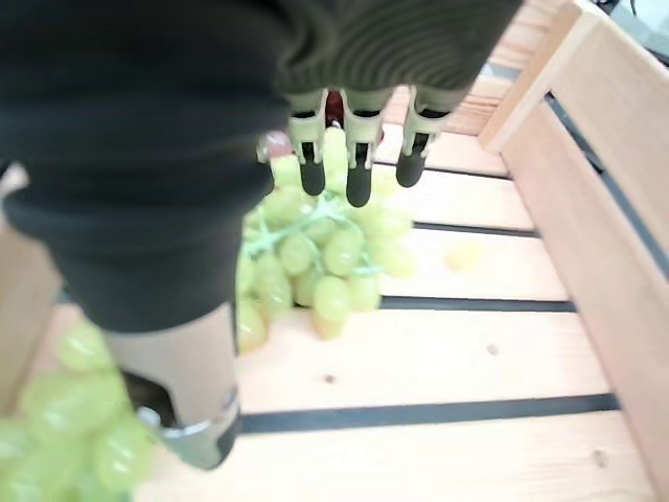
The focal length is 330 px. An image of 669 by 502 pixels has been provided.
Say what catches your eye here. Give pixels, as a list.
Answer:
- green grapes (313, 277)

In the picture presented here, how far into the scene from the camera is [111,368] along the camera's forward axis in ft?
0.459

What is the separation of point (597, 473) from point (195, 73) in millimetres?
281

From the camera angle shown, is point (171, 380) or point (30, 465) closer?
point (171, 380)

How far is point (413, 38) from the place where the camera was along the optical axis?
0.214ft

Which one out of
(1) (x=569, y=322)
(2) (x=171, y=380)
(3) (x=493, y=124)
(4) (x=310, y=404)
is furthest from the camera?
(3) (x=493, y=124)

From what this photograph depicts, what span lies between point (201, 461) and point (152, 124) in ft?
0.272

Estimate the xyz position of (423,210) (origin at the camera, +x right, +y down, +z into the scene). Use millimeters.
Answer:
(90, -49, 289)

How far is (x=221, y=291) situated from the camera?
66 millimetres

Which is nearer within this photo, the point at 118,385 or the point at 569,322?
the point at 118,385

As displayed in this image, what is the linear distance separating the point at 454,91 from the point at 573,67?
12.15 inches

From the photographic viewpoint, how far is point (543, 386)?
222mm

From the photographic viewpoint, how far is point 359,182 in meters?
0.165

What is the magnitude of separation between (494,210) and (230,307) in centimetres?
30.5

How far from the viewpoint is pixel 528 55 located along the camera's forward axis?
31.7cm

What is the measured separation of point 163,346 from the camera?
0.214 feet

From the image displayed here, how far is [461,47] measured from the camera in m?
0.071

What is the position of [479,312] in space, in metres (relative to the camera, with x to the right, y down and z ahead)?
(0.116, 0.033, 0.244)
